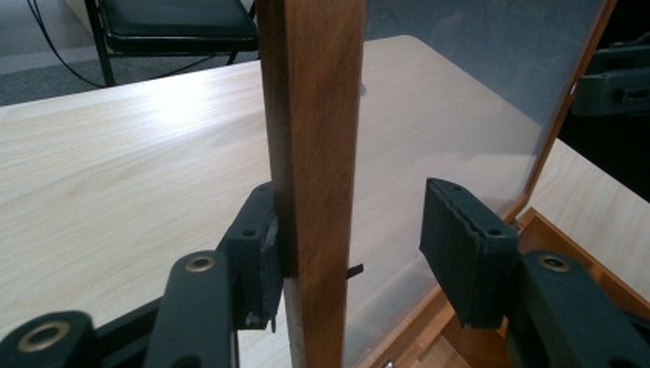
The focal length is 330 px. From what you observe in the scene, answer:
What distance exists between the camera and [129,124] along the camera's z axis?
302mm

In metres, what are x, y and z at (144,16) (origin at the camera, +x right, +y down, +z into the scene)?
(-0.453, -0.423, 0.829)

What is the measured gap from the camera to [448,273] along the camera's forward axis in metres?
0.080

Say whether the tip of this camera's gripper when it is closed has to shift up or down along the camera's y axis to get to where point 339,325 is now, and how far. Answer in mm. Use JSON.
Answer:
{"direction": "down", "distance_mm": 33}

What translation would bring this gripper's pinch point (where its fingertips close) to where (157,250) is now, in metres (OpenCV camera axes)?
(-0.129, 0.040, 0.122)

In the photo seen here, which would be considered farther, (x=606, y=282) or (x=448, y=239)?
(x=606, y=282)

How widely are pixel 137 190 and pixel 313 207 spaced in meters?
0.238

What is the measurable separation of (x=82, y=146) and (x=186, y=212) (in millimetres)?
108

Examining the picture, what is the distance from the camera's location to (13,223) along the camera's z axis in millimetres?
222

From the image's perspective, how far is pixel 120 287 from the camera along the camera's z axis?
0.213m

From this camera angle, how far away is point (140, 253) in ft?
0.758

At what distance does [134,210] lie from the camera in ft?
0.820

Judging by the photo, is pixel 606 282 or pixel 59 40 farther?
pixel 59 40

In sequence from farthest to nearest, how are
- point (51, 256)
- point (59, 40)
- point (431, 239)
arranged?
1. point (59, 40)
2. point (51, 256)
3. point (431, 239)

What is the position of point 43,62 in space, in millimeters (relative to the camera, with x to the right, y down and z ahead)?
(-943, -410, 1106)

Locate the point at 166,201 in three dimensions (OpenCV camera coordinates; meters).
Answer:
(-0.126, 0.014, 0.262)

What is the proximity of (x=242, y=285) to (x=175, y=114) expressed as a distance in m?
0.298

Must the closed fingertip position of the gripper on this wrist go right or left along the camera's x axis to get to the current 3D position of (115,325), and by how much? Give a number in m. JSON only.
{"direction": "left", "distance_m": 0.048}

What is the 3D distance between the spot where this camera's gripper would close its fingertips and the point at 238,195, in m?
0.190

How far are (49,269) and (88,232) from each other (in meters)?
0.031

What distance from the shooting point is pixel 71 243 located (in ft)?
0.733

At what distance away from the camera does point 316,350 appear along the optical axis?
94 mm

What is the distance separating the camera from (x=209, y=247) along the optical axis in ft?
0.810

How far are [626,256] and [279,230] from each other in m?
0.458

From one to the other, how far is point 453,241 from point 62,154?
0.307 m

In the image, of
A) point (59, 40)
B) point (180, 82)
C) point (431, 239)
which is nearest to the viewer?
point (431, 239)

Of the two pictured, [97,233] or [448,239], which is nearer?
[448,239]
